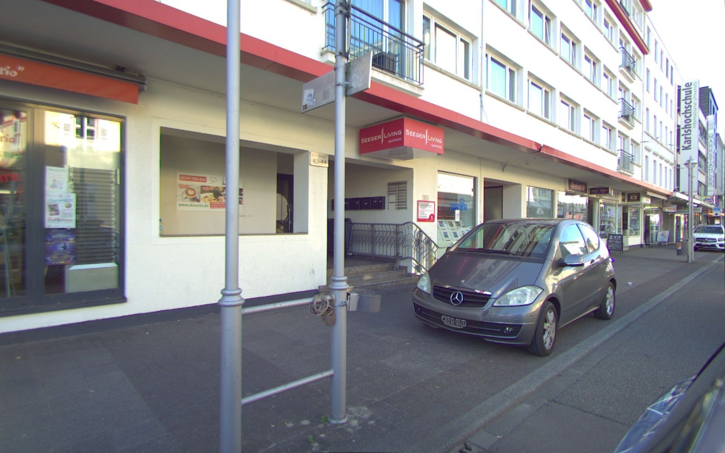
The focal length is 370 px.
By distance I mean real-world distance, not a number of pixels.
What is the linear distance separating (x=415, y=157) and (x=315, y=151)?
2935 millimetres

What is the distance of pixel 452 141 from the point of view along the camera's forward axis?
929cm

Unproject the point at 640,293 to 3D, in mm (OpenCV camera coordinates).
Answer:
(6108, 1490, 8090)

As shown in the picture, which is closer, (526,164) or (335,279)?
(335,279)

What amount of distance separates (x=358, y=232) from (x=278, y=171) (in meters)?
2.85

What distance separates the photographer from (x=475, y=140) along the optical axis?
30.2 feet

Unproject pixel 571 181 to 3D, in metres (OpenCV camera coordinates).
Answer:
(9.01, -1.64, 15.83)

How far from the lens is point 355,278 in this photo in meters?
8.02

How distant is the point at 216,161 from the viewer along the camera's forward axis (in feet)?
25.7

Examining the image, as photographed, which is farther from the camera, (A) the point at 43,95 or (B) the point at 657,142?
(B) the point at 657,142

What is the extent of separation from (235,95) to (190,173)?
19.3ft

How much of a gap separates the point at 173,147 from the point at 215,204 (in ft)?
4.35

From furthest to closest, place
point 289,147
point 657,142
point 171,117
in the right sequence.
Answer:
point 657,142 > point 289,147 > point 171,117

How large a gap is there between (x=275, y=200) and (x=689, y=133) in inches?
1662

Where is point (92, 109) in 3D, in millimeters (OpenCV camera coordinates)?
(-3369, -1380, 4765)

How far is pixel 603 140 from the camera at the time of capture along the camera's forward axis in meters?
19.1

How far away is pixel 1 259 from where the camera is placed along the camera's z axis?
5.62 m

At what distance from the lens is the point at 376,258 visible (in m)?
9.57

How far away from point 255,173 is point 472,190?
21.0ft

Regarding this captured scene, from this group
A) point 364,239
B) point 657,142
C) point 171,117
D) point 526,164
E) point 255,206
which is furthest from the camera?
point 657,142

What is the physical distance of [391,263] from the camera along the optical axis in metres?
9.22

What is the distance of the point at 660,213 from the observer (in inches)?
1140
